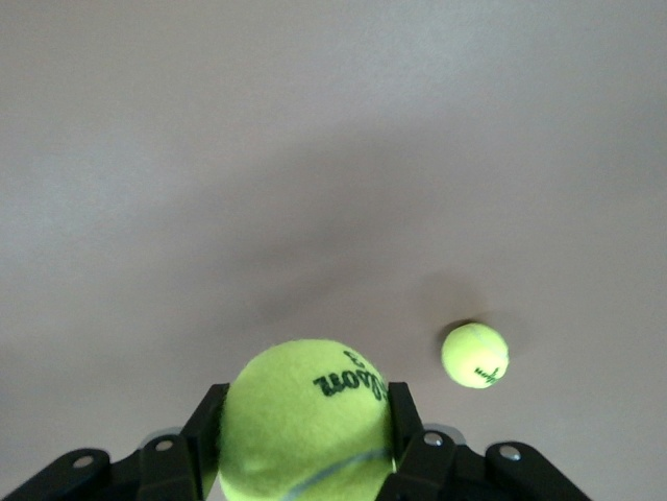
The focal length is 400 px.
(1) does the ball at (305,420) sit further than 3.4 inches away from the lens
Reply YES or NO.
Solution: YES
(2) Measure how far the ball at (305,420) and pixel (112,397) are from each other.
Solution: ~21.2 inches
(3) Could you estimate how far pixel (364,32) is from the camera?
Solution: ~14.4 inches
